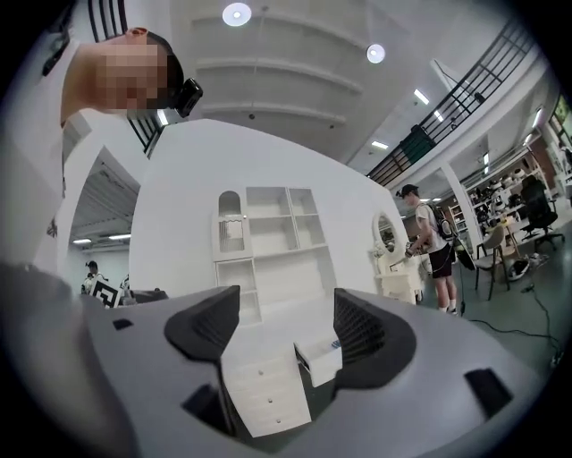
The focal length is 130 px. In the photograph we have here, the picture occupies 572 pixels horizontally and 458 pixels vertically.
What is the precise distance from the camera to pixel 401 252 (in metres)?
1.67

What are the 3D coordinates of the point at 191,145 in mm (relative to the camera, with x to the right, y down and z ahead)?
(-1320, -1109, 1507)

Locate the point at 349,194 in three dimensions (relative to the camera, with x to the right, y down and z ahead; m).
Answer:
(0.951, -0.448, 1.885)

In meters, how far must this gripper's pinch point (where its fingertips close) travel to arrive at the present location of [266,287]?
1.24

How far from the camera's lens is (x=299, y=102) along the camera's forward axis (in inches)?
153.75

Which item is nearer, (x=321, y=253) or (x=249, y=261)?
(x=249, y=261)

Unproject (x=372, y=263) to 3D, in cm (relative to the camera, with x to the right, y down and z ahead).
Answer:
(113.9, 51.4, 157.9)

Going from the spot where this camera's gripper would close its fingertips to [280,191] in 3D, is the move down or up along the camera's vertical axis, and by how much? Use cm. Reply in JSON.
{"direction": "up", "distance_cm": 39.8}

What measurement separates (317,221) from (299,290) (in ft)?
2.36

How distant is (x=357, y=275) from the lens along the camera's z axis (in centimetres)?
146.5

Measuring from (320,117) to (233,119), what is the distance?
3.20 metres

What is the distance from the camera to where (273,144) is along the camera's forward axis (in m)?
1.88

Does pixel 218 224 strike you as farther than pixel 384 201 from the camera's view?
No

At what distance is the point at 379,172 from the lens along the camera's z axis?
4100 mm

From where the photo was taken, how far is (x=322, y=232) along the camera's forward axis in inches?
50.93

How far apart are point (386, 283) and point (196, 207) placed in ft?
7.60

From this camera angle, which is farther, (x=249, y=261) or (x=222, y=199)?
(x=222, y=199)

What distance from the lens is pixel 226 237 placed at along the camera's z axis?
40.05 inches

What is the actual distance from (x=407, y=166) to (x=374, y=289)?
390.5 cm

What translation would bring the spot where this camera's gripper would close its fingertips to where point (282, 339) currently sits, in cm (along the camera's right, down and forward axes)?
(-1.2, 61.7, 54.3)

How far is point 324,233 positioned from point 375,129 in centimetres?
510.8

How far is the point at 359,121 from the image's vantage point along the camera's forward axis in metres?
4.10

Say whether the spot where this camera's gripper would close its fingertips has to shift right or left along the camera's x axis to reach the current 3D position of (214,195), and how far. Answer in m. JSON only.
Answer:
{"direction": "left", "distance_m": 0.623}

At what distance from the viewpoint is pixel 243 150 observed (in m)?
1.68

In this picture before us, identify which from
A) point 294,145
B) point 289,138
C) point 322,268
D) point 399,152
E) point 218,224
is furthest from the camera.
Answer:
point 289,138

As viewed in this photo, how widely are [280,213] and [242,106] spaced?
454.8 centimetres

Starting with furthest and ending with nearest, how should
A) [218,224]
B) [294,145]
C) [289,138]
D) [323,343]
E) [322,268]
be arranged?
[289,138] → [294,145] → [322,268] → [218,224] → [323,343]
